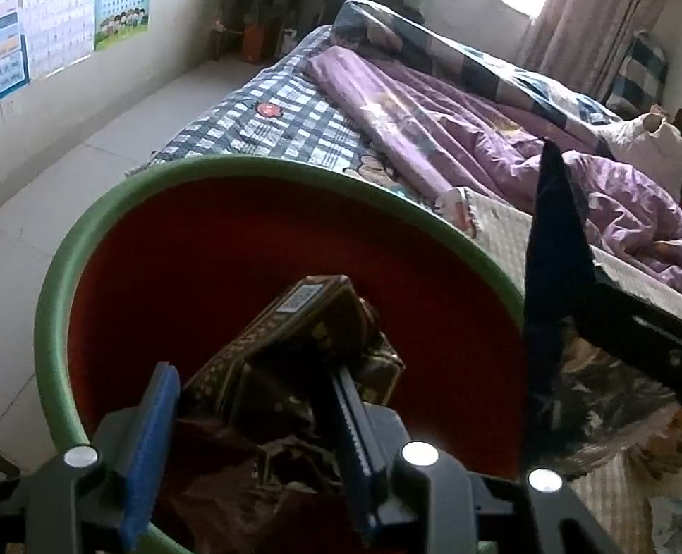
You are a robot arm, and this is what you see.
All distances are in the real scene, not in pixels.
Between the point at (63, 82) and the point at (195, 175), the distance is 1.58 m.
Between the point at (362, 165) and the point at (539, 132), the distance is 0.85 m.
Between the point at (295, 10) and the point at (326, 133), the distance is 1.84 m.
